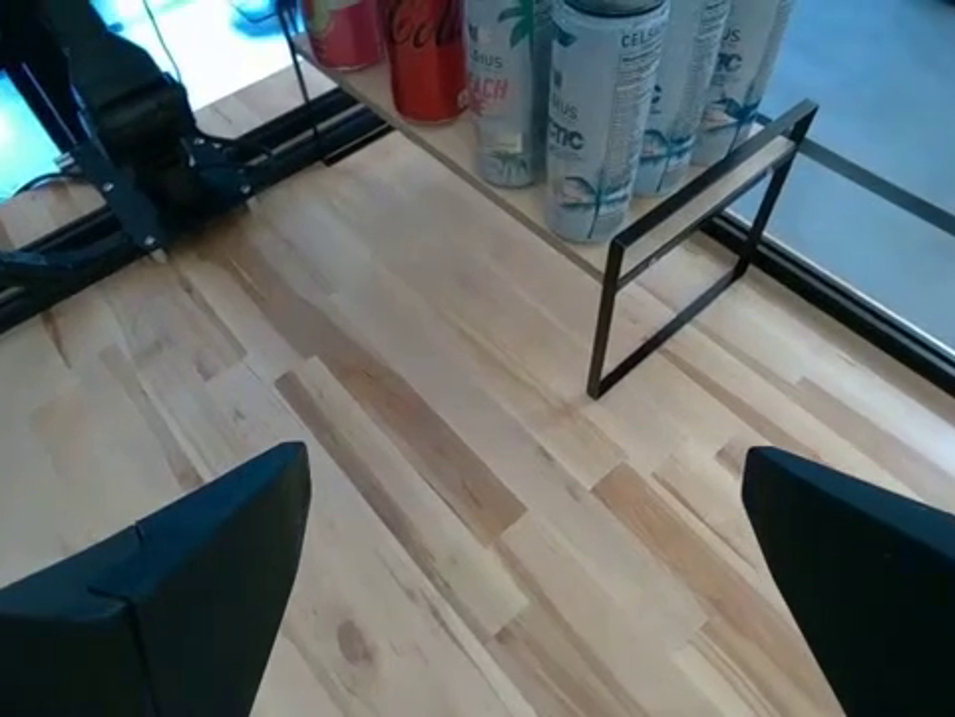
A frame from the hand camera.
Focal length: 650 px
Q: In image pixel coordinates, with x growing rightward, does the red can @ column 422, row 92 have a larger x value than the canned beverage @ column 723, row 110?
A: no
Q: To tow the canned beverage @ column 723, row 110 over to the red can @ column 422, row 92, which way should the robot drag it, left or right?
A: left
